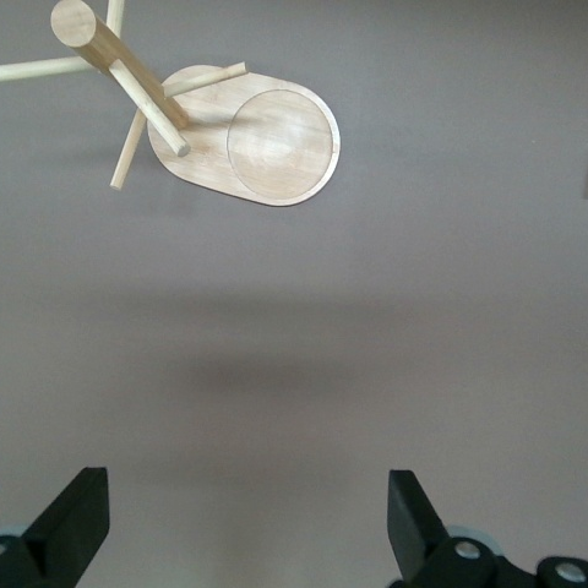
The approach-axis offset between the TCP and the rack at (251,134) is 0.384 m.
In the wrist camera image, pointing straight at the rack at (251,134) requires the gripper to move up.
